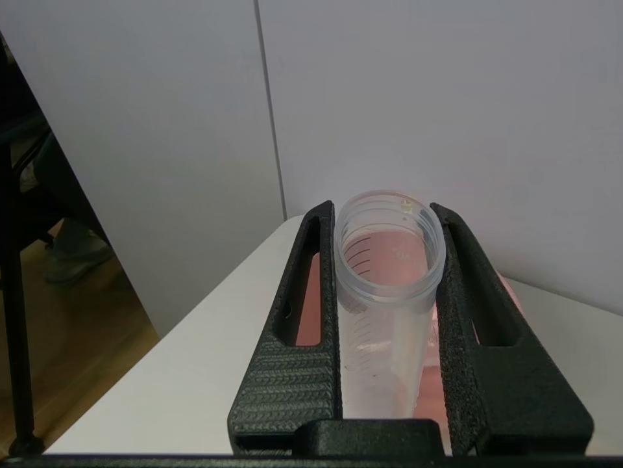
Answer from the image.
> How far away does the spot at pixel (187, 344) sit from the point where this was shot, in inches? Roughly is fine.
14 in.
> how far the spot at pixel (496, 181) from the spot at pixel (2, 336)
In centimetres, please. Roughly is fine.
160 cm.
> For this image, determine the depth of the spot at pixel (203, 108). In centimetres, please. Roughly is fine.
43 cm.
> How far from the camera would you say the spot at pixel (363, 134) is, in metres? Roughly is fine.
0.36 m.
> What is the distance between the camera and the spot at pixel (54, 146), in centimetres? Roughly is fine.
82 cm.
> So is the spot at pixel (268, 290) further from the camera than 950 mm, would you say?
No.
